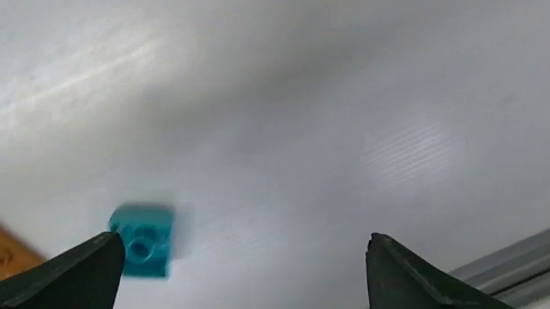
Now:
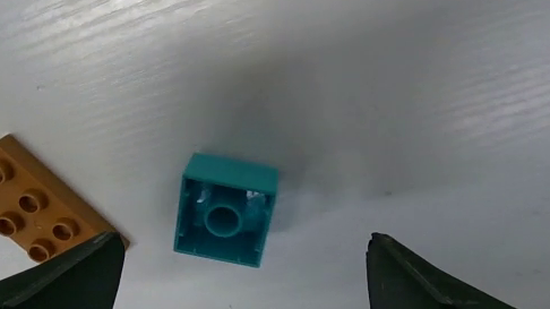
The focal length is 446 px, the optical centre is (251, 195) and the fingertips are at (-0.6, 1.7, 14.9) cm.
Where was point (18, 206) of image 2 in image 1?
out of view
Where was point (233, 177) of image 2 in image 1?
[145, 219]
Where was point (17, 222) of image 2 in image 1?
out of view
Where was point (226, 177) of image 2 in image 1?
[140, 220]
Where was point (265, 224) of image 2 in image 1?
[167, 252]
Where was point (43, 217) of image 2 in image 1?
[9, 269]
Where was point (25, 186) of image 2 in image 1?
out of view
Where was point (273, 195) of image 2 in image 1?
[169, 232]
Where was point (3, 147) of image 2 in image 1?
out of view
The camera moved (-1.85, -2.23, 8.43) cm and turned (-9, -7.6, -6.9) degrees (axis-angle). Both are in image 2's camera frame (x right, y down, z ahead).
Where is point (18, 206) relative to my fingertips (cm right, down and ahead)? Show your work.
Same point in image 1: out of view, so can't triangulate
Depth by eye ≈ 16.9 cm
Right of the camera = (x − centre x) × depth ÷ focal length = (18 − 251) × 16.9 ÷ 446 = -8.8 cm
Down from the camera = (y − centre y) × depth ÷ focal length = (206 − 195) × 16.9 ÷ 446 = 0.4 cm
From the fingertips = (right, down, depth) − fingertips = (-8.8, 0.4, 16.9) − (-0.6, 1.7, 14.9) = (-8.2, -1.3, 2.0) cm
Between the fingers? no
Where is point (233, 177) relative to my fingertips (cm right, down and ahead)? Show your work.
Same point in image 1: (145, 219)
Lens distortion: small
Corrected for the turn = (145, 219) rotated by (9, 7.6, 6.9) degrees = (208, 140)
Parallax in y = 140 − 177 = -37 px
Pixels from centre = 140 − 195 = -55 px
Depth = (focal length × move down − pixels from centre × move ahead) ÷ parallax = (446 × (-2.23) − (-55) × 8.43) ÷ (-37) = (-994.58 − (-463.65)) ÷ (-37) = -530.93 ÷ (-37) = 14.3 cm
Right of the camera = (x − centre x) × depth ÷ focal length = (233 − 251) × 14.3 ÷ 446 = -0.6 cm
Down from the camera = (y − centre y) × depth ÷ focal length = (177 − 195) × 14.3 ÷ 446 = -0.6 cm
From the fingertips = (right, down, depth) − fingertips = (-0.6, -0.6, 14.3) − (-0.6, 1.7, 14.9) = (0.0, -2.3, -0.6) cm
Between the fingers? no
